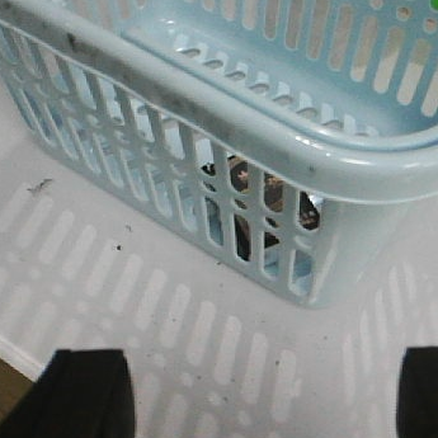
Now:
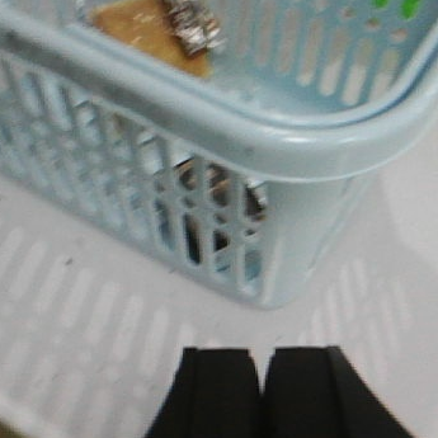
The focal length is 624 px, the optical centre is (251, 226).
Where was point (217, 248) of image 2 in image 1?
[266, 246]
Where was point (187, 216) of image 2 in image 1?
[238, 216]
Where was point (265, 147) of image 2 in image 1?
[333, 167]
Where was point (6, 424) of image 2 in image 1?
hidden
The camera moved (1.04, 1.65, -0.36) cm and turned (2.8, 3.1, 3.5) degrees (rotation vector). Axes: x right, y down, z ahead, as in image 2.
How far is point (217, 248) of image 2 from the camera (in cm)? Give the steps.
Match in image 1: (266, 246)
Lens distortion: small
With the camera's turn undone = (266, 246) rotated by (-2.8, -3.1, -3.5) degrees = (234, 277)
Disparity in y = 277 - 248 = 29 px
Pixels from centre = 277 - 226 = 51 px
Depth = (focal length * move down - pixels from centre * move ahead) / disparity = (624 * 1.65 - 51 * (-0.36)) / 29 = (1029.6 - (-18.36)) / 29 = 1047.96 / 29 = 36.1 cm
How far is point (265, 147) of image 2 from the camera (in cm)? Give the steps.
Match in image 1: (333, 167)
Lens distortion: small
With the camera's turn undone = (333, 167) rotated by (-2.8, -3.1, -3.5) degrees = (296, 194)
Disparity in y = 194 - 147 = 47 px
Pixels from centre = 194 - 226 = -32 px
Depth = (focal length * move down - pixels from centre * move ahead) / disparity = (624 * 1.65 - (-32) * (-0.36)) / 47 = (1029.6 - 11.52) / 47 = 1018.08 / 47 = 21.7 cm
